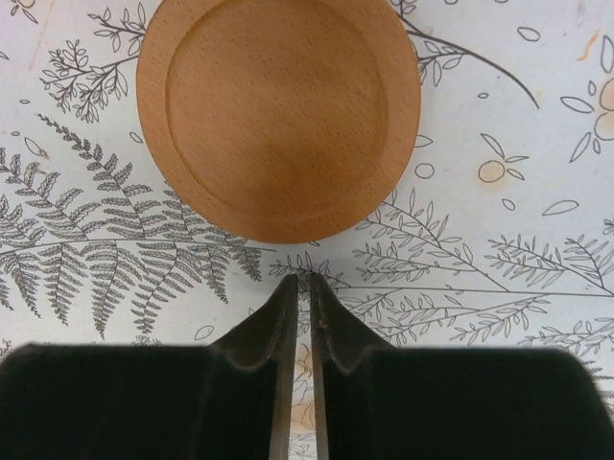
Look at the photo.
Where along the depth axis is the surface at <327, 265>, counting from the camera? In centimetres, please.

It's 15.0cm away.

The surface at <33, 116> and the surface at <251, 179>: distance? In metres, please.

I get 0.081m.

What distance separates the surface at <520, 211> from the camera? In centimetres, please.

Its depth is about 13.3cm.

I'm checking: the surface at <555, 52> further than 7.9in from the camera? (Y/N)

N

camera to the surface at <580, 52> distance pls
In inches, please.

The surface at <580, 52> sits about 4.3in away.

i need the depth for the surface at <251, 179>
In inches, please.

Roughly 5.1in.

